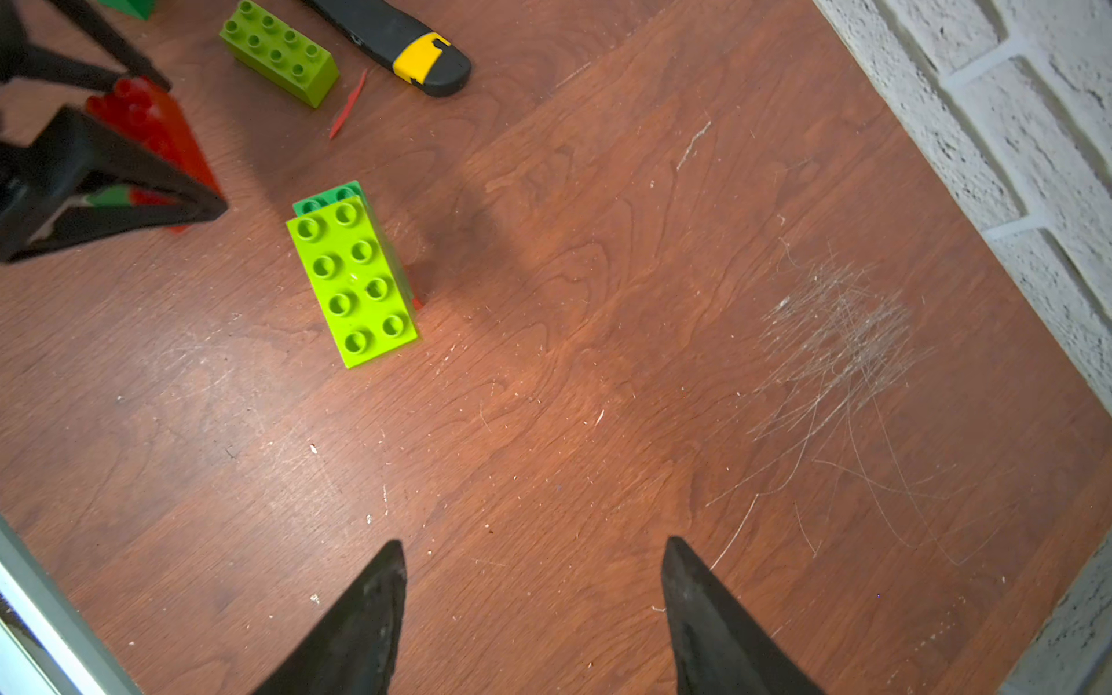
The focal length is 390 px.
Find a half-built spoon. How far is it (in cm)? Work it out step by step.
Pixel: (353, 282)
Endpoints: (314, 290), (393, 257)
Apparent size = √((393 - 314)² + (290 - 257)²) = 86 px
True size ≈ 3.5 cm
Depth = focal length × true size / apparent size = 390 × 3.5 / 86 = 15.9 cm
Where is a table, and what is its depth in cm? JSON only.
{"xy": [602, 390], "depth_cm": 29.5}
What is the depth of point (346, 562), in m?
0.261
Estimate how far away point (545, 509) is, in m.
0.283
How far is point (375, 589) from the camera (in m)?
0.074
